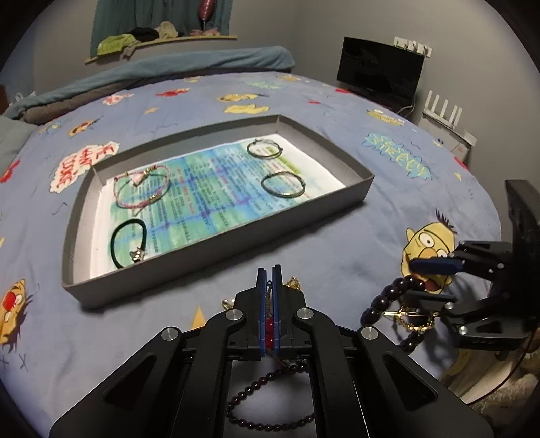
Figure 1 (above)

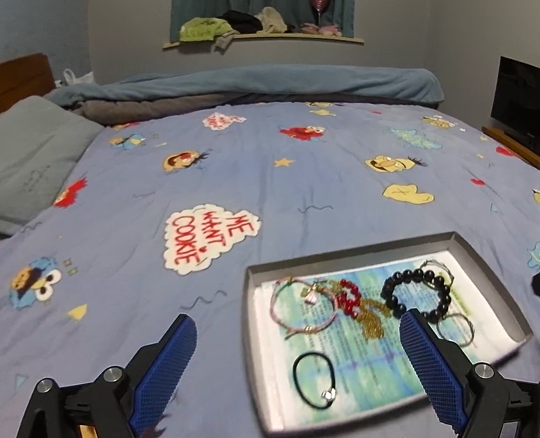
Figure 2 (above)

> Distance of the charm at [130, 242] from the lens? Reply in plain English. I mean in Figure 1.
The estimated depth of the charm at [130, 242] from the camera is 15.7 cm.
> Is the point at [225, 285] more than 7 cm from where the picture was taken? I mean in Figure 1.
Yes
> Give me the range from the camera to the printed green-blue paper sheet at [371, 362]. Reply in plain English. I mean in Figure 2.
The camera sees the printed green-blue paper sheet at [371, 362] at a depth of 23.1 cm.
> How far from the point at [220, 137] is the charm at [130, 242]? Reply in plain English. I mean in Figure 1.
The Euclidean distance from the charm at [130, 242] to the point at [220, 137] measures 19.4 cm.
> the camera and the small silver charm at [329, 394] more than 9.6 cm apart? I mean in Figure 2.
Yes
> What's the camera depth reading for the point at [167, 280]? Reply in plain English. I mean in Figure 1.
The distance between the lens and the point at [167, 280] is 13.4 cm.
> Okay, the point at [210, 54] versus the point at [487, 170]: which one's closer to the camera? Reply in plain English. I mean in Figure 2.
Comparing the point at [210, 54] with the point at [487, 170], the nearer to the camera is the point at [487, 170].
